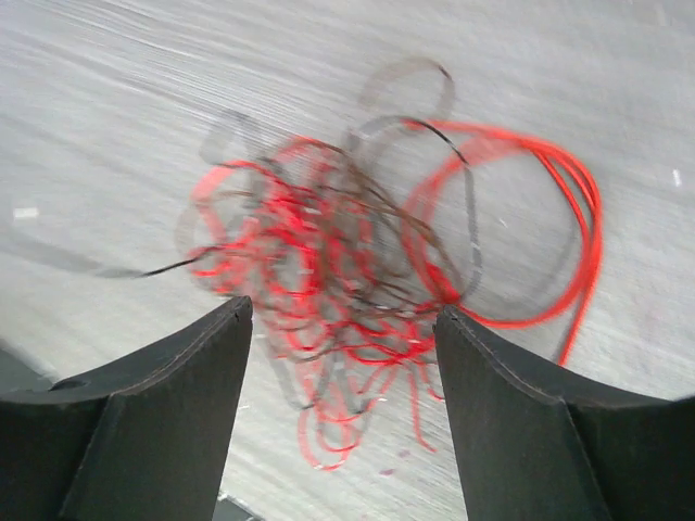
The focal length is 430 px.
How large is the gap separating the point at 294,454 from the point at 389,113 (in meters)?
0.22

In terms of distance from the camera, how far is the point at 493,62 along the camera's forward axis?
0.25m

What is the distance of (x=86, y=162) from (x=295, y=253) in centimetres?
18.6

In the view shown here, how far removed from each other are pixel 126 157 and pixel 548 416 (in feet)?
1.08

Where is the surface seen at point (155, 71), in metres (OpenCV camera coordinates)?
(-0.142, -0.139, 0.310)

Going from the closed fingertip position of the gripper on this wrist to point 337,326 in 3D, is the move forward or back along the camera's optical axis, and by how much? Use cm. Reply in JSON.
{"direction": "forward", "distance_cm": 11.5}

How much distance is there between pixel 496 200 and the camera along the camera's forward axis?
0.25 metres

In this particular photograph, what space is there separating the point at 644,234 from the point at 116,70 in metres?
0.37

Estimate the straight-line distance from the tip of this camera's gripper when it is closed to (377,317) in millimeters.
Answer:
112

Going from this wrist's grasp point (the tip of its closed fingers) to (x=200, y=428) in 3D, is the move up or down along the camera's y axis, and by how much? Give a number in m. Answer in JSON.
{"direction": "down", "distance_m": 0.022}

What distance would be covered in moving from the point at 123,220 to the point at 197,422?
25.6 centimetres

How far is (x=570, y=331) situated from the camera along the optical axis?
0.761ft

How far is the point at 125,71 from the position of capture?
317 millimetres

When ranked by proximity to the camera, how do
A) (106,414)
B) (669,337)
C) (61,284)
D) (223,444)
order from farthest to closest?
(61,284)
(669,337)
(223,444)
(106,414)

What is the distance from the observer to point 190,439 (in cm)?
9.5

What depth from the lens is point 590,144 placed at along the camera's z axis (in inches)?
9.28

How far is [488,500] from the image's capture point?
3.70 inches

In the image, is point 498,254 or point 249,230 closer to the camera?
point 498,254

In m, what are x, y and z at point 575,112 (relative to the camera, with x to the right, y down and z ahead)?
(0.128, -0.084, 0.239)

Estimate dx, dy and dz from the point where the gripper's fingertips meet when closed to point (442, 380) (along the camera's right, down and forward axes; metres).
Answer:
(0.033, 0.021, -0.011)

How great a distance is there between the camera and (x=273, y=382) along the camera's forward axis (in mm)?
273

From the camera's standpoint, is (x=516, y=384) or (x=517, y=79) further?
(x=517, y=79)

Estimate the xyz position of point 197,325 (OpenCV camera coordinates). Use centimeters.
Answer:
(-4.1, 1.8, 11.6)

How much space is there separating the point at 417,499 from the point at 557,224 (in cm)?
17.8

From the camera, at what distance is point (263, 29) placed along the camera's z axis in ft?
0.95

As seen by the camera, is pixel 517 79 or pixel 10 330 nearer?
pixel 517 79

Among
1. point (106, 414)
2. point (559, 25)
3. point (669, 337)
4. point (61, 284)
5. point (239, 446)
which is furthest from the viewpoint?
point (61, 284)
